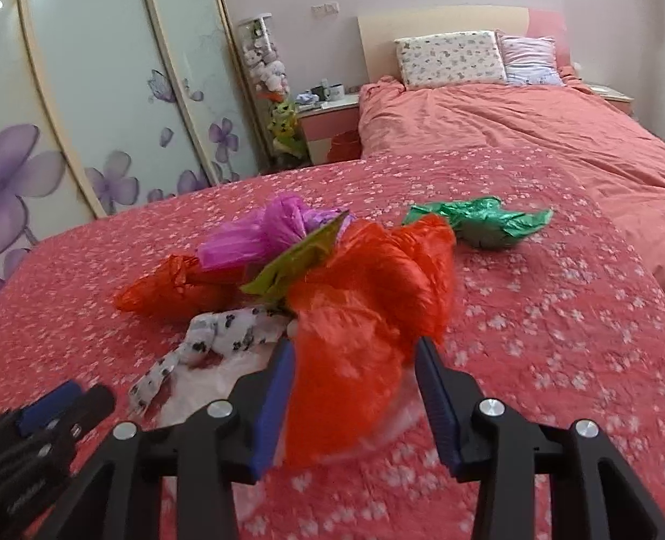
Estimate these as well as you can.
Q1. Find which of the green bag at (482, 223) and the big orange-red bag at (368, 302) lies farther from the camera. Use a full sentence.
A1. Comparing the big orange-red bag at (368, 302) and the green bag at (482, 223), the more distant object is the green bag.

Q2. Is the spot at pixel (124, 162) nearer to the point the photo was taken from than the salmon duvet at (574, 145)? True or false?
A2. false

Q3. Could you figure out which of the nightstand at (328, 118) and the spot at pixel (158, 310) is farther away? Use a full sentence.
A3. In this photo, of the nightstand at (328, 118) and the spot at pixel (158, 310), the more distant one is the nightstand at (328, 118).

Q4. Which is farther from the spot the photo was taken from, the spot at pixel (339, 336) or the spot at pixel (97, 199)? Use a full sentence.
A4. For the spot at pixel (339, 336) versus the spot at pixel (97, 199), the deeper object is the spot at pixel (97, 199).

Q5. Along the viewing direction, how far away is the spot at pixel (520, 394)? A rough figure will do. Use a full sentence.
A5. The photo places the spot at pixel (520, 394) at a depth of 7 in.

